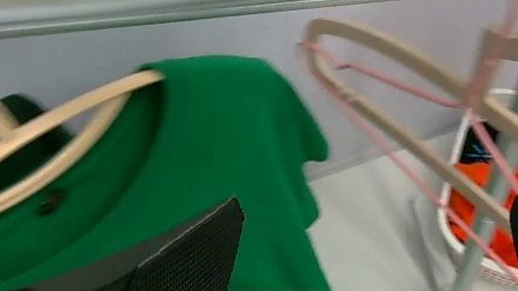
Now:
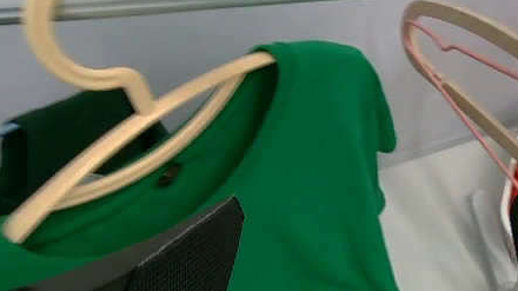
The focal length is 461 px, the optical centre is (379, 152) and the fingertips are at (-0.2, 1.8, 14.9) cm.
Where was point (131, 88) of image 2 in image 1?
out of view
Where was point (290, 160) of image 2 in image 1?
[194, 178]
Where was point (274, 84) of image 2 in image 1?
[163, 103]
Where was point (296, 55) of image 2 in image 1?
[187, 73]
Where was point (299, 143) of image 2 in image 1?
[203, 160]
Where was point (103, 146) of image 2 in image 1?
out of view
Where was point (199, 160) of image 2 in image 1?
[89, 183]
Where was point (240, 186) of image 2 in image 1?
[138, 207]
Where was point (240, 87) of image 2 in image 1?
[127, 106]
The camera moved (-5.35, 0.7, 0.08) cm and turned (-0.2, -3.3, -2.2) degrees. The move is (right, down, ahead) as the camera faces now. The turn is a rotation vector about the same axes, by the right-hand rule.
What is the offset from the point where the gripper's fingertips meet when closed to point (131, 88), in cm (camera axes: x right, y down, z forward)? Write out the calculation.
In image 1: out of view, so can't triangulate
Depth ≈ 23.5 cm
Right of the camera ≈ -12.8 cm
Down from the camera ≈ -3.3 cm
From the fingertips = (right, down, depth) - fingertips = (-12.8, -3.3, 23.5) - (-0.2, 1.8, 14.9) = (-12.6, -5.1, 8.6) cm
Is that point where the fingertips would close? no
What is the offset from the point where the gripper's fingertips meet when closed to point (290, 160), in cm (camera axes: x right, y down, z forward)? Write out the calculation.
In image 1: (194, 178)
Lens distortion: small
With the camera's turn undone = (194, 178) rotated by (0.2, 3.3, 2.2) degrees = (223, 169)
Disparity in x = 223 - 290 = -67 px
Pixels from centre = 223 - 379 = -156 px
Depth = (focal length · move right - pixels from centre · move ahead) / disparity = (461 · (-5.35) - (-156) · 0.08) / (-67) = (-2466.35 - (-12.48)) / (-67) = -2453.87 / (-67) = 36.6 cm
Right of the camera = (x - centre x) · depth / focal length = (290 - 379) · 36.6 / 461 = -7.1 cm
Down from the camera = (y - centre y) · depth / focal length = (160 - 152) · 36.6 / 461 = 0.6 cm
From the fingertips = (right, down, depth) - fingertips = (-7.1, 0.6, 36.6) - (-0.2, 1.8, 14.9) = (-6.9, -1.2, 21.7) cm
Is that point where the fingertips would close? no
